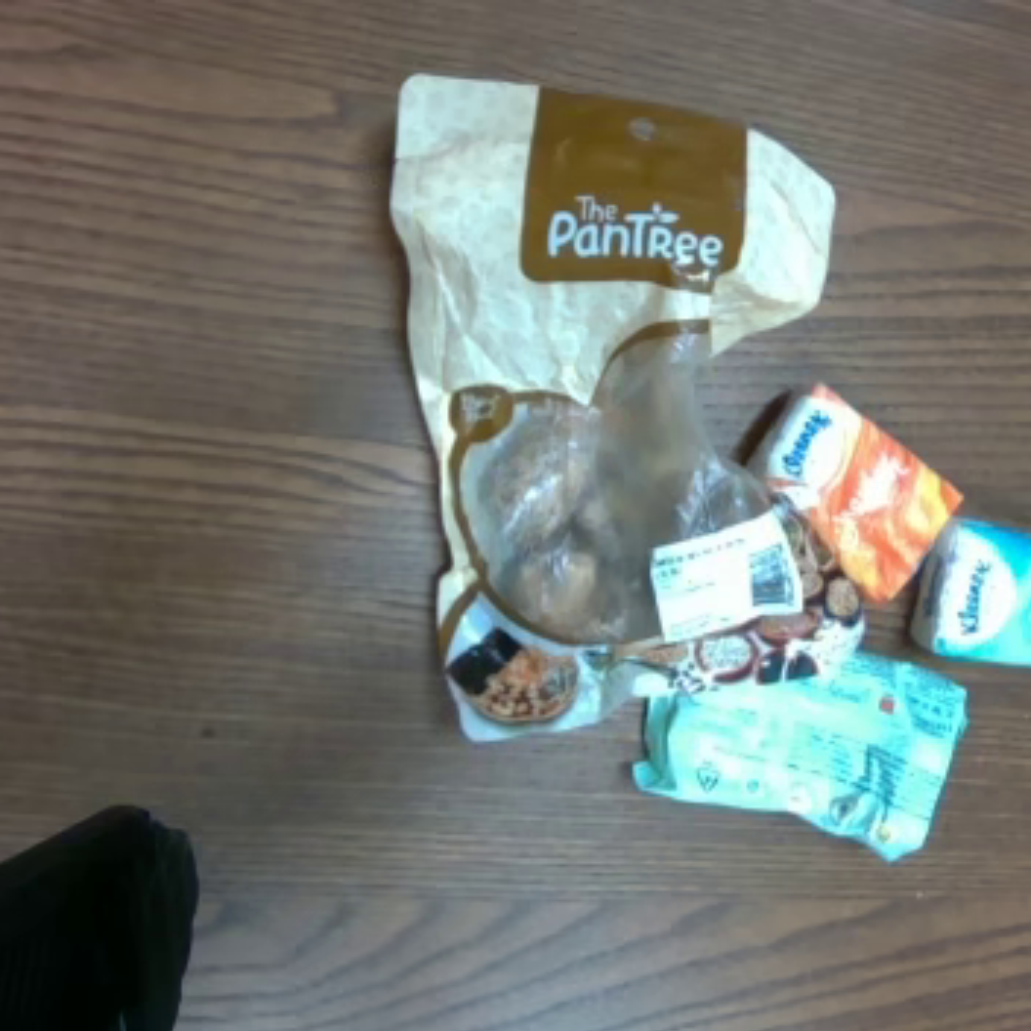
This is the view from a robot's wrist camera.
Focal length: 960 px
To grasp the white barcode label located at (724, 575), what opening width is needed? Use mm. Roughly is fine. Tell me briefly.
Answer: 31 mm or so.
Length of the white barcode label located at (724, 575)? Use mm. Roughly is fine. Tell me briefly.
Answer: Estimated 47 mm.
Is the light-green packet located at (821, 748) nearer to the camera than the tan Pantree pouch, or the other way round? Answer in a sentence.
Answer: I'd say the tan Pantree pouch.
Estimate the camera's range to the orange packet located at (842, 470). Use mm. Roughly is fine. Tell me briefly.
Answer: Roughly 347 mm.
